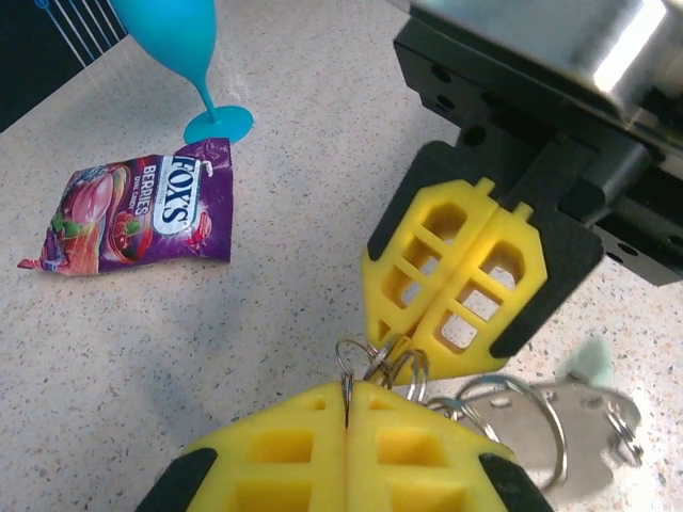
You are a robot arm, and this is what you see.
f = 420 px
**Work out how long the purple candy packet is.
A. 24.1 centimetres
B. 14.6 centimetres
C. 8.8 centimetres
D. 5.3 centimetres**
B

